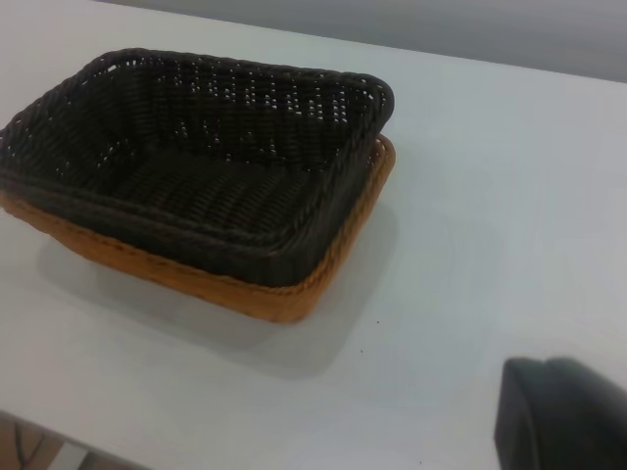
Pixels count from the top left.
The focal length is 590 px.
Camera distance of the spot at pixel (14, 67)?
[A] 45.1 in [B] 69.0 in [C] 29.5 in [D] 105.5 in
C

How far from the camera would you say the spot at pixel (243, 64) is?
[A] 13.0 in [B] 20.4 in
B

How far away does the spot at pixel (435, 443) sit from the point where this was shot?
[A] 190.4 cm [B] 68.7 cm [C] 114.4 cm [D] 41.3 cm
D

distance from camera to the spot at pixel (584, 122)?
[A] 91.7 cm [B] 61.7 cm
B

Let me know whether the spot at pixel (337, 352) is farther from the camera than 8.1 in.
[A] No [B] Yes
B

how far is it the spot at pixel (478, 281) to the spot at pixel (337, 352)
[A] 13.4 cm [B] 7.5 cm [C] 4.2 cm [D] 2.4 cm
A

